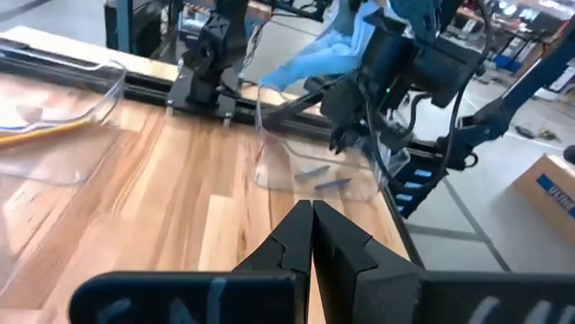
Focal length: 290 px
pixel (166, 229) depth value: 15 in
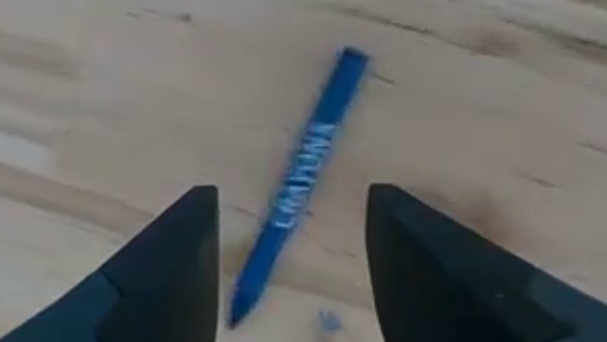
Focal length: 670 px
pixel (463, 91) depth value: 7 in
